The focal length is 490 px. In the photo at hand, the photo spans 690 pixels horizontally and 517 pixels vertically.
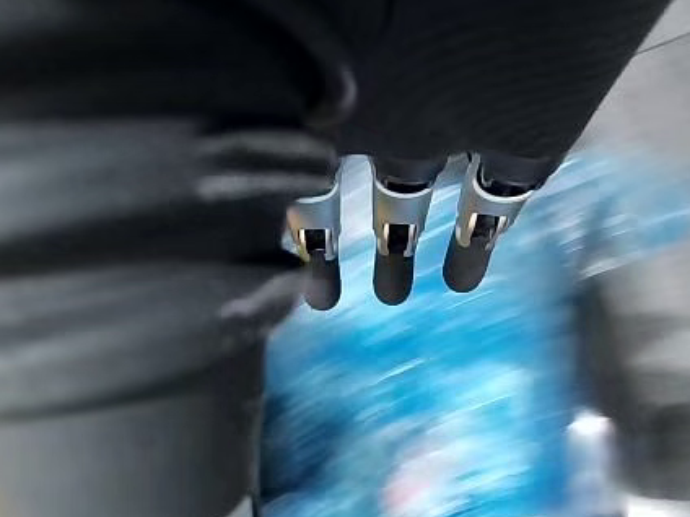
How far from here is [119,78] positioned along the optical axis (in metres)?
0.046

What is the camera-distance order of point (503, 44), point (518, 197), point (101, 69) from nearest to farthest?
point (101, 69) < point (503, 44) < point (518, 197)

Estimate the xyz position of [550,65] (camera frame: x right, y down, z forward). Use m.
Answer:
(0.028, -0.026, 0.069)

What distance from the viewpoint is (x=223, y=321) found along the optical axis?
0.187 ft

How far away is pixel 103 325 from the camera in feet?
0.167

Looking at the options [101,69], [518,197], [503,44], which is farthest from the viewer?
[518,197]

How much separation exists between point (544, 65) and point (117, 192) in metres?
0.056

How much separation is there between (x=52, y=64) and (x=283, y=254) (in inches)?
1.22

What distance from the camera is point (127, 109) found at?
47 millimetres

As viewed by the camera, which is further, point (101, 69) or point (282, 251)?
point (282, 251)

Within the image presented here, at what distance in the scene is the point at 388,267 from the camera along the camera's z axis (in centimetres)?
16.3

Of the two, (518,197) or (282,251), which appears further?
(518,197)

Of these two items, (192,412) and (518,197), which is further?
(518,197)

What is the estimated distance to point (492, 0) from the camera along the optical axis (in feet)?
0.194

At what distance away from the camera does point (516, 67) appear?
69 mm

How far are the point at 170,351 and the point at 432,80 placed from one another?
4.9cm

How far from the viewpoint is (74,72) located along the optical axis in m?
0.044

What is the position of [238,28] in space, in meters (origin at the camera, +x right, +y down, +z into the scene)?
(-0.010, -0.022, 0.050)

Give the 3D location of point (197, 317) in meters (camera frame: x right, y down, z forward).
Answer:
(-0.017, 0.007, 0.055)

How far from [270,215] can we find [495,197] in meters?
0.079

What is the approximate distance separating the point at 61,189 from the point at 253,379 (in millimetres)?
32

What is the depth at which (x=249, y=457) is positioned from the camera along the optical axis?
0.220 feet

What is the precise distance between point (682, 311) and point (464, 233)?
478mm
